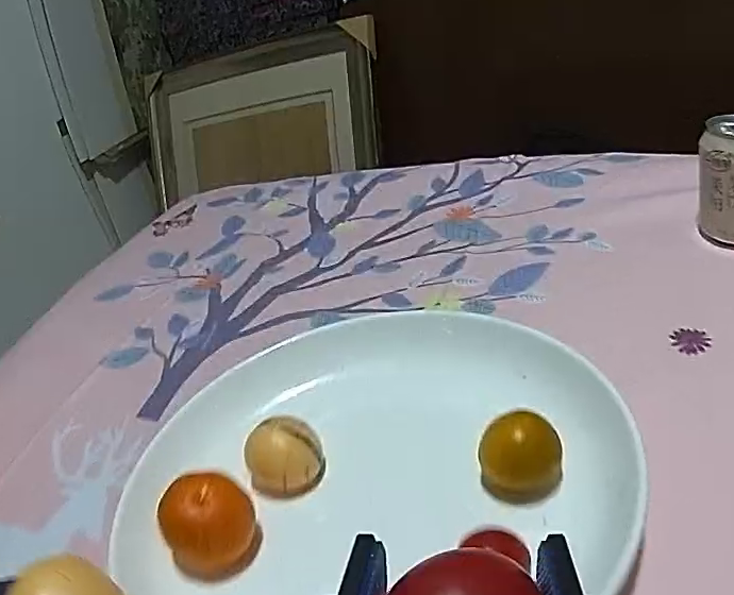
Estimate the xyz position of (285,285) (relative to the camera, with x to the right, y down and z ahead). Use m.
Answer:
(-0.067, -0.011, 0.539)

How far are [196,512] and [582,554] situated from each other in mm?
172

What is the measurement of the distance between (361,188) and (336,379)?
0.336 meters

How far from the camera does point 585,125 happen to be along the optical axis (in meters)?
1.259

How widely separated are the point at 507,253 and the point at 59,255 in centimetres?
135.6

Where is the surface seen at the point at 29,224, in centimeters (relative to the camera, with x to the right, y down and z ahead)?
(-82.4, -19.9, 144.0)

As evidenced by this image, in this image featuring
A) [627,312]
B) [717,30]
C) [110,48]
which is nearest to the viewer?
[627,312]

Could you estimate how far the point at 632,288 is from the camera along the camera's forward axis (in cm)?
42.5

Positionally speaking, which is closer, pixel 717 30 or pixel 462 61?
pixel 717 30

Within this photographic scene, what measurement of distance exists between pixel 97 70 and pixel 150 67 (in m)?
0.183

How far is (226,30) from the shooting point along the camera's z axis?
1.616 metres

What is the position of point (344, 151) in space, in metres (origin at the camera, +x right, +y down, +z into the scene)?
(-0.056, -0.328, 1.448)

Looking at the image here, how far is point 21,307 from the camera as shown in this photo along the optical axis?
1.430 metres

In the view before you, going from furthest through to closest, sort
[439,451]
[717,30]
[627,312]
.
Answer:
[717,30]
[627,312]
[439,451]

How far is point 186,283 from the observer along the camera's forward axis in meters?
0.597

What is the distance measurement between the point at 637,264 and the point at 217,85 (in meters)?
1.328

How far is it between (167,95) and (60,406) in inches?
52.32

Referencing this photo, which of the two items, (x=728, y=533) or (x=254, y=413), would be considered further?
(x=254, y=413)

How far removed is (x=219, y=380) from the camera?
38.2 centimetres

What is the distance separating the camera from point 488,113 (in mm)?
1338

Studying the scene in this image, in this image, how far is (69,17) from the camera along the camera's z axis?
1444 millimetres

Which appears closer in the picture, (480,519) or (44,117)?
(480,519)

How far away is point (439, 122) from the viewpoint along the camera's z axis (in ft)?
4.561
